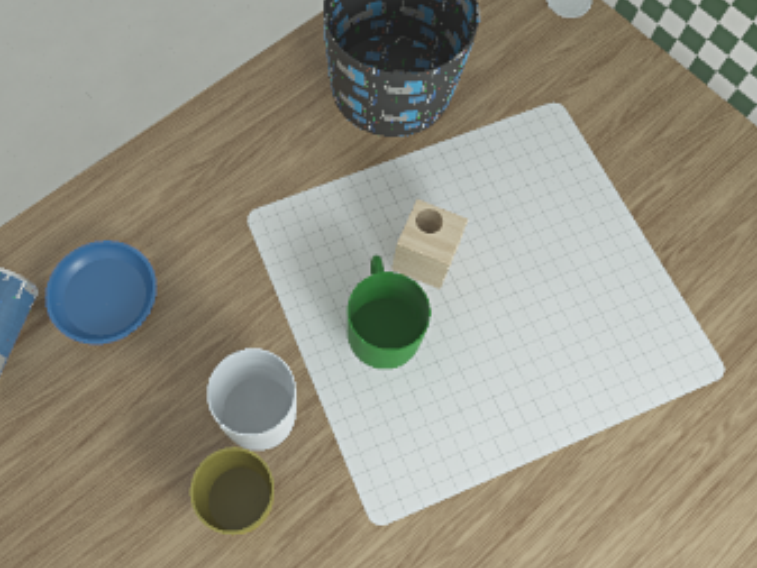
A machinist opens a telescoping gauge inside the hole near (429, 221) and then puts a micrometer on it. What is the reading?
3.0 centimeters.
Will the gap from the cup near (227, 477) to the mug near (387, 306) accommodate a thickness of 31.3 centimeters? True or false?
False.
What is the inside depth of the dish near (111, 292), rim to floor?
1.7 centimeters.
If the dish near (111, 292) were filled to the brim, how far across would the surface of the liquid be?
11.4 centimeters.
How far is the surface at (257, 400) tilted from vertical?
90 degrees.
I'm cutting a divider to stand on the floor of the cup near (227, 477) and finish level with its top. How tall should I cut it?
7.0 centimeters.
